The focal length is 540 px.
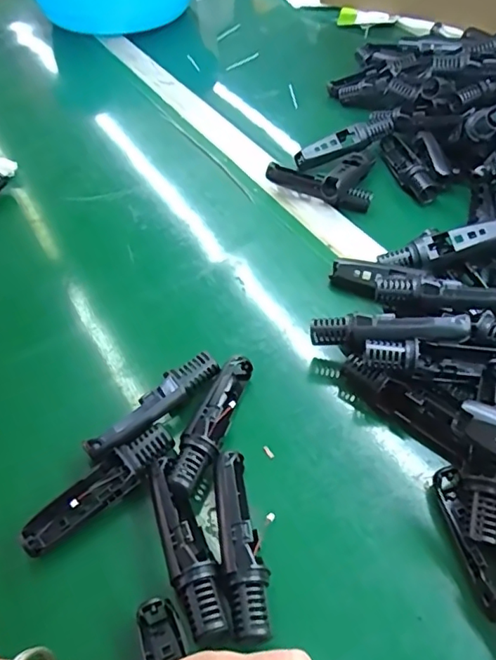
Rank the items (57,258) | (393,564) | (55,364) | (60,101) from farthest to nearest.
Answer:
(60,101)
(57,258)
(55,364)
(393,564)

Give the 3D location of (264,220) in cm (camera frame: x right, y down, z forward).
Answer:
(1.8, -12.3, 60.8)

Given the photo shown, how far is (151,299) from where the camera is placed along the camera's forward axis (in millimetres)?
534

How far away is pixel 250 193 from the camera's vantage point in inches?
24.54

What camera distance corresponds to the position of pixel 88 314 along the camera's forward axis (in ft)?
1.74

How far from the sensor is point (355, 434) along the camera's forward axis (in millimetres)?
425

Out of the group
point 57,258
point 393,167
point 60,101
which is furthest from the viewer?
point 60,101

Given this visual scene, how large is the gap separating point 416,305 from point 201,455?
220mm

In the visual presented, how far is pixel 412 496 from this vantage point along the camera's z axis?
39.4 cm

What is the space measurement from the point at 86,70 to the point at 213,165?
1.529ft

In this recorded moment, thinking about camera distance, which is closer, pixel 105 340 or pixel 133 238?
pixel 105 340

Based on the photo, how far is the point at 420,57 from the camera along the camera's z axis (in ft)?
2.46

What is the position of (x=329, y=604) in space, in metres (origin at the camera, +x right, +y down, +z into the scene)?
(0.052, 0.177, 0.353)

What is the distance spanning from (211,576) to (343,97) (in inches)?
25.90

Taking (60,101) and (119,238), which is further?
(60,101)

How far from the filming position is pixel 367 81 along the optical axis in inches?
29.23

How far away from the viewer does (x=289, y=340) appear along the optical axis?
48.2 centimetres

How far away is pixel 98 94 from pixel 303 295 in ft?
2.09

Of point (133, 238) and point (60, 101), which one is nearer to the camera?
point (133, 238)

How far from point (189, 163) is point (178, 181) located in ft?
0.10

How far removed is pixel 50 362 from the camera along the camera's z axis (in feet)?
1.64

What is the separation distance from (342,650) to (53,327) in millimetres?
368

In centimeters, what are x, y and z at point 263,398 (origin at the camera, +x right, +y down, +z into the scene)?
(1.3, 5.7, 45.5)
